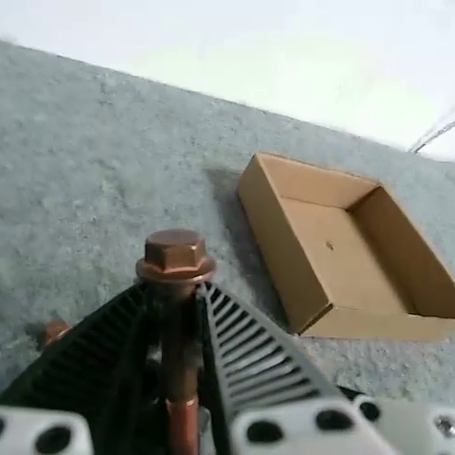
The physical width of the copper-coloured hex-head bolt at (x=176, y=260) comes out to 1.8cm.
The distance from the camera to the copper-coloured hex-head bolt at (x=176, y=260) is 11.2cm.
